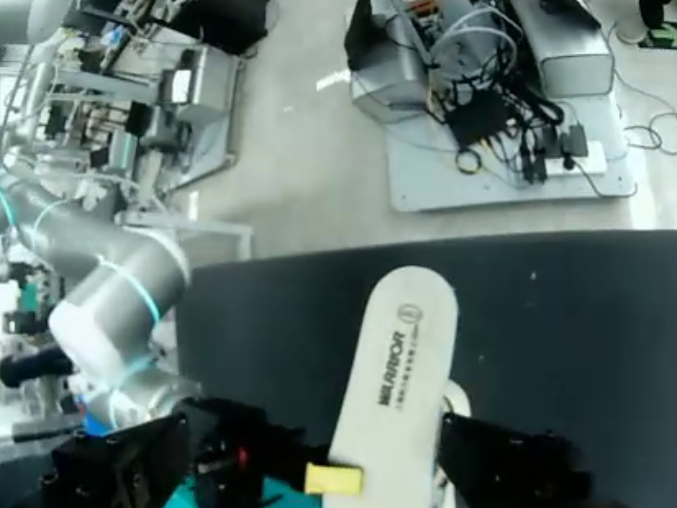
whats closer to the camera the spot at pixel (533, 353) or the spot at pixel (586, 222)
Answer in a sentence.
In the depth comparison of the spot at pixel (533, 353) and the spot at pixel (586, 222), the closer one is the spot at pixel (533, 353).
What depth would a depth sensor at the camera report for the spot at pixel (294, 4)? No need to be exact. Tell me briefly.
The spot at pixel (294, 4) sits 165 cm from the camera.
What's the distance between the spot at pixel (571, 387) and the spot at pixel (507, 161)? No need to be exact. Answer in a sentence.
As the crow flies, the spot at pixel (571, 387) to the spot at pixel (507, 161) is 81 cm.
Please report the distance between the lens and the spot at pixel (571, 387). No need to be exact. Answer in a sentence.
Looking through the camera, the spot at pixel (571, 387) is about 26 cm away.
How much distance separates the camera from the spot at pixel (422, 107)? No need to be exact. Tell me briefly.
The depth of the spot at pixel (422, 107) is 101 cm.
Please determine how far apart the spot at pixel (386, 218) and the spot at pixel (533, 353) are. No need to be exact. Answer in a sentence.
The Euclidean distance from the spot at pixel (386, 218) to the spot at pixel (533, 353) measures 95 cm.
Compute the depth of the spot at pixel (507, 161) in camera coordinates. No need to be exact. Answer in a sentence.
In this image, the depth of the spot at pixel (507, 161) is roughly 92 cm.
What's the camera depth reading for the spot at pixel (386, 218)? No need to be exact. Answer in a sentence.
In camera coordinates, the spot at pixel (386, 218) has a depth of 122 cm.
